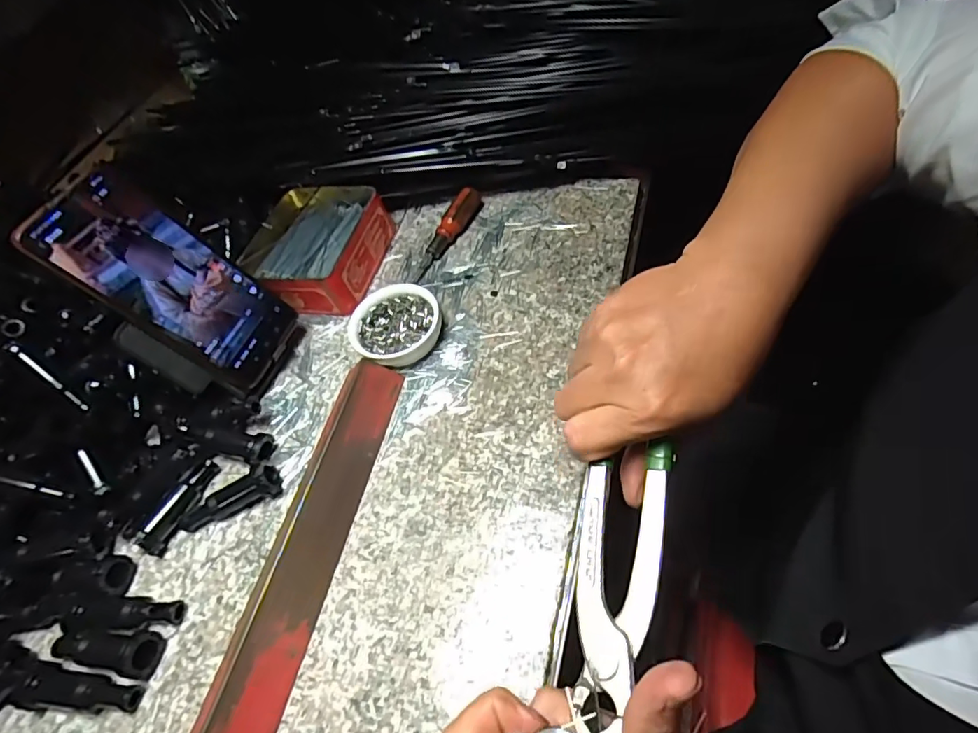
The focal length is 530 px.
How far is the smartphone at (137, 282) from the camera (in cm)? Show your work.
Opposite edges: (47, 202), (283, 358)
True span parallel to the image plane ≈ 20.3 cm
Span in the image = √((283 − 47)² + (358 − 202)²) = 283 px
Depth = focal length × true span / span in the image = 530 × 20.3 / 283 = 38.0 cm
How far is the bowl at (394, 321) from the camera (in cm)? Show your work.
Opposite edges: (347, 325), (442, 325)
True span parallel to the image plane ≈ 7.7 cm
Span in the image = 442 − 347 = 95 px
Depth = focal length × true span / span in the image = 530 × 7.7 / 95 = 43.0 cm
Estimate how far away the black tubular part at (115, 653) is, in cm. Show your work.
Opposite edges: (59, 637), (159, 662)
True span parallel to the image plane ≈ 6.2 cm
Span in the image = √((159 − 59)² + (662 − 637)²) = 103 px
Depth = focal length × true span / span in the image = 530 × 6.2 / 103 = 31.9 cm
